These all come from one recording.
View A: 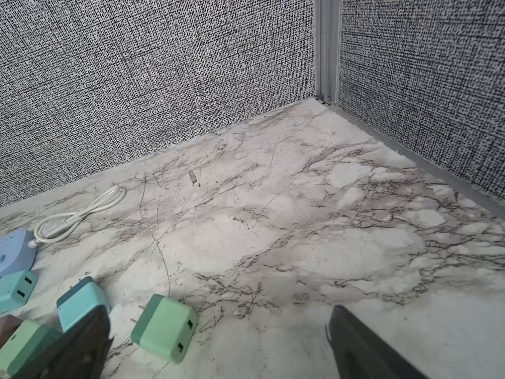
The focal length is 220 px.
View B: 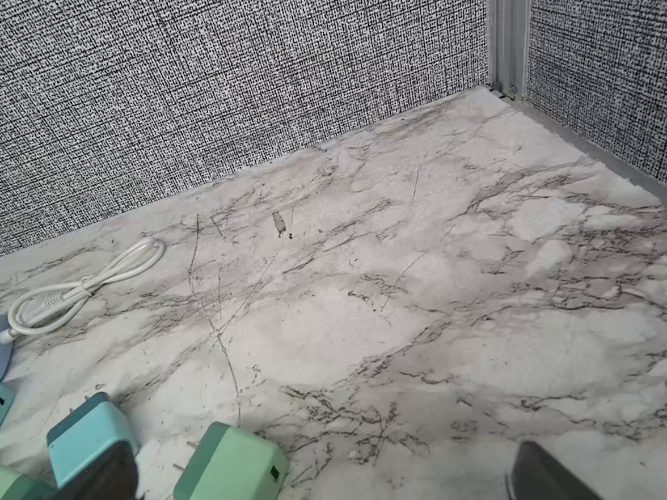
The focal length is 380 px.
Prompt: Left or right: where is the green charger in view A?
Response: left

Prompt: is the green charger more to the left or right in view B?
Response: left

